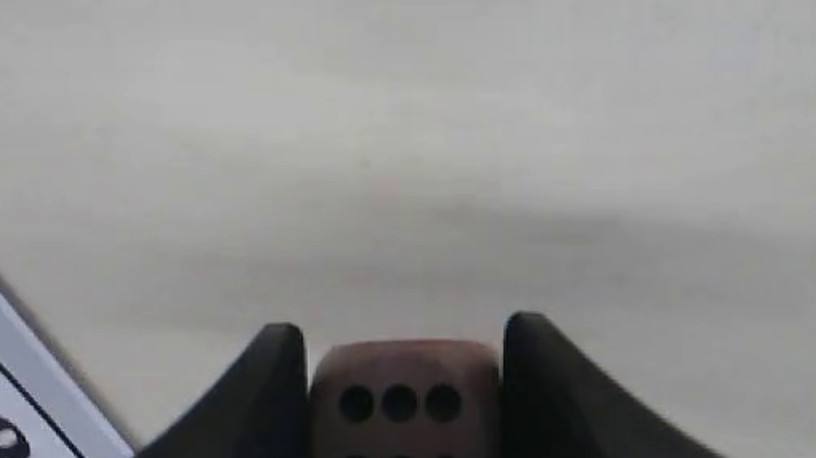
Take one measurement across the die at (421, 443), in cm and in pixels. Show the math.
Real size ≈ 2.7 cm
Endpoints: (311, 443), (499, 443)
Size in the image = 499 - 311 = 188 px
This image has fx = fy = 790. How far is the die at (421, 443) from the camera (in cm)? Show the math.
Distance = focal length * real size / size in the image = 790 * 2.7 / 188 = 11.3 cm
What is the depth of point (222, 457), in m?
0.079
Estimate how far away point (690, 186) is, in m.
0.214
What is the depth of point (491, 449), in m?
0.114
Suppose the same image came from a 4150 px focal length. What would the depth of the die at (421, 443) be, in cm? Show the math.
Distance = focal length * real size / size in the image = 4150 * 2.7 / 188 = 59.6 cm
